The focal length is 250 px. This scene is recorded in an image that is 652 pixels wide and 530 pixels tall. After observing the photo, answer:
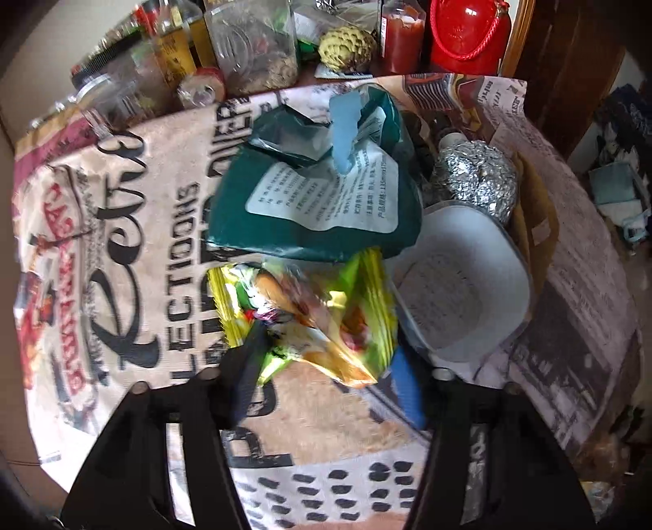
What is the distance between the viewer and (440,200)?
116 mm

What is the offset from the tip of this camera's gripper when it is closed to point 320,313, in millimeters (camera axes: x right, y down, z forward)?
(-2, -17, -45)

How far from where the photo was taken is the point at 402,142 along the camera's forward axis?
0.111 m

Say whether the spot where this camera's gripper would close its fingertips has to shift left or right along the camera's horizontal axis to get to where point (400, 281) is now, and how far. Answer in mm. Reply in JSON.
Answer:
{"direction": "right", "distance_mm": 44}

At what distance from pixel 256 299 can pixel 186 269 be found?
0.092 metres

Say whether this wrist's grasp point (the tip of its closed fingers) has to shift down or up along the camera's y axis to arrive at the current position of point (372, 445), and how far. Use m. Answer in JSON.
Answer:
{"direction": "down", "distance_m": 0.063}

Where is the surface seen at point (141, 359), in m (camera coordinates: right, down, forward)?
(-0.129, 0.067, 0.130)

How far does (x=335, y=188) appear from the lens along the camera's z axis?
103mm

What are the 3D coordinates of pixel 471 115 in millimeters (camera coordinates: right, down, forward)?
(167, -169, 215)

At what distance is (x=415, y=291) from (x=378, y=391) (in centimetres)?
6.0

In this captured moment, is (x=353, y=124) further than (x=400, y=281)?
No

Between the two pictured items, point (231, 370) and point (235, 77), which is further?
point (235, 77)

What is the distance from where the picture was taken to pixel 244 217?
99 mm

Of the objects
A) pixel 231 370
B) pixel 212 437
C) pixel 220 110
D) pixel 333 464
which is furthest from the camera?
pixel 220 110

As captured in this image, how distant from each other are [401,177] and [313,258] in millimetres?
51

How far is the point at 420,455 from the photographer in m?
0.101

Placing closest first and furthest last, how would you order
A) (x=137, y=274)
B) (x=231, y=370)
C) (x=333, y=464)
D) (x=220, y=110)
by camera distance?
(x=231, y=370), (x=333, y=464), (x=137, y=274), (x=220, y=110)

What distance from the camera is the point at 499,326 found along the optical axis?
0.090 meters

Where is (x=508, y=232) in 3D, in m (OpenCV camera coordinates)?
(0.098, -0.017, 0.109)

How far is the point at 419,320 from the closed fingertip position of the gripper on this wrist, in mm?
53

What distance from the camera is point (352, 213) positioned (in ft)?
0.306

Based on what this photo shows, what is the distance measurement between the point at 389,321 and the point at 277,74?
0.306 metres

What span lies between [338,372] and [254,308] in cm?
4.2

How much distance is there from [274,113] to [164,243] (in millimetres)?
125

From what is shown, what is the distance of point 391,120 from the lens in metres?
0.110

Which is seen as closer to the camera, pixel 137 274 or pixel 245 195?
pixel 245 195

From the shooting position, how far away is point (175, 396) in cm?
6.4
